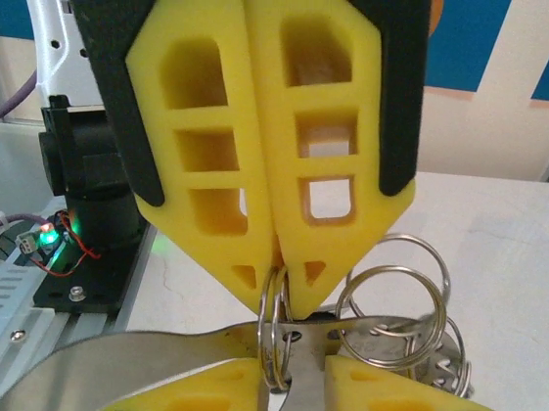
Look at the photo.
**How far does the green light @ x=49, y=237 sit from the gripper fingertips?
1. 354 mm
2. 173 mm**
1.

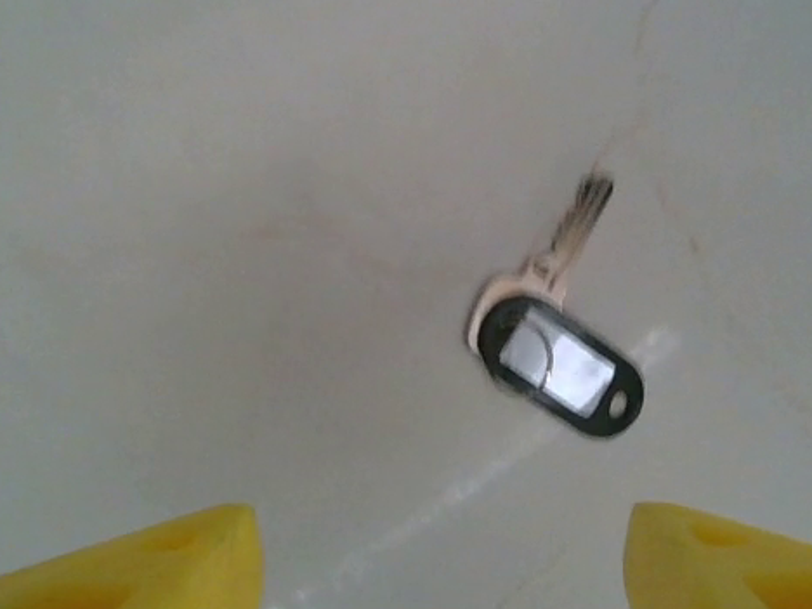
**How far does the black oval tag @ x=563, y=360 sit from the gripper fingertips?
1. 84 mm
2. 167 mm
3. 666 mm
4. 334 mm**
1.

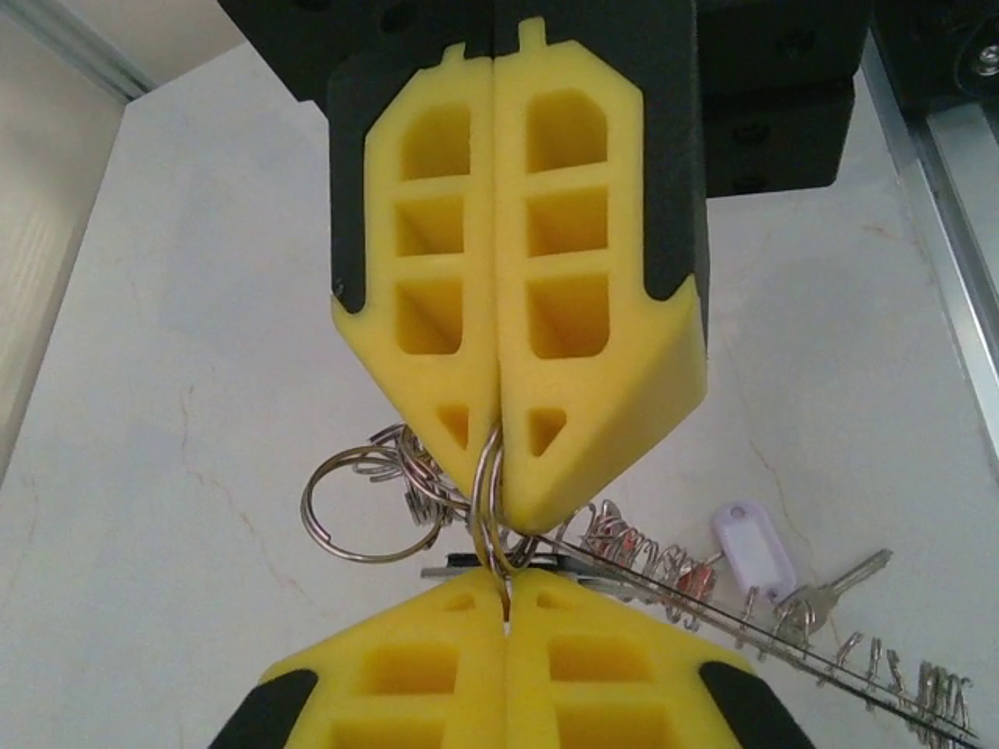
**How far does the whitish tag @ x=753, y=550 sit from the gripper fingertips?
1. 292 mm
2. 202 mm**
2.

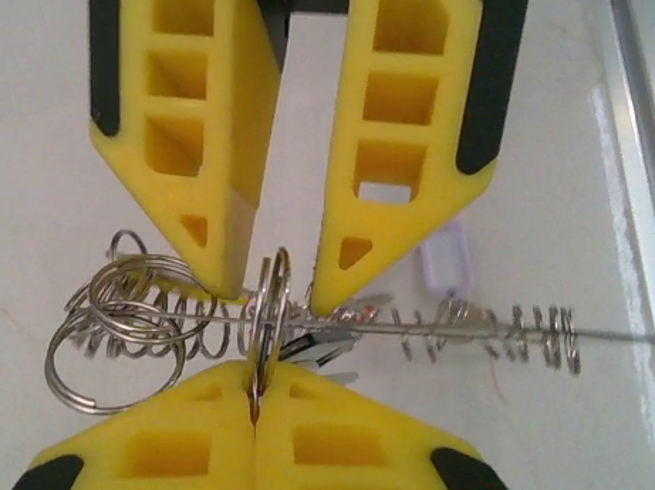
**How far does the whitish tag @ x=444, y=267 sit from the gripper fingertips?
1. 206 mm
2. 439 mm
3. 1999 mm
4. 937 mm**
1.

